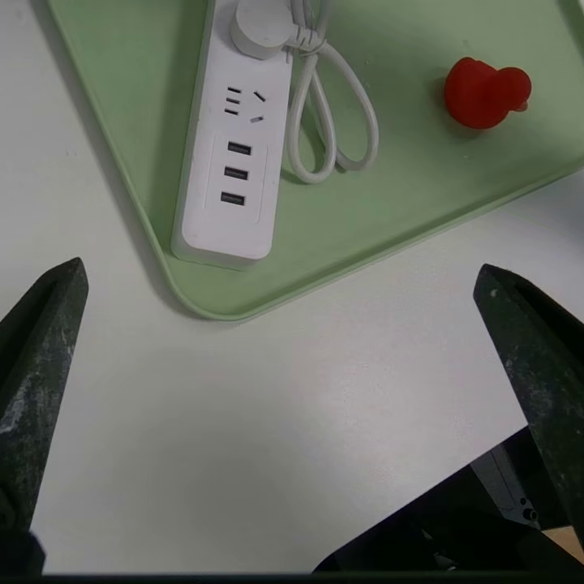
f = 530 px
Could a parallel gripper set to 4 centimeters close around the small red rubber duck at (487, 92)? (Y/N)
N.
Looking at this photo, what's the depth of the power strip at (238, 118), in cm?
Approx. 27.5 centimeters.
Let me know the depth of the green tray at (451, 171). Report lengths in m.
Approx. 0.349 meters.
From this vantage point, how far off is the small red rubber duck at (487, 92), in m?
Approx. 0.334 meters.
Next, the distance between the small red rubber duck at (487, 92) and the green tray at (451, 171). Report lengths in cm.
Approx. 5.3 centimeters.
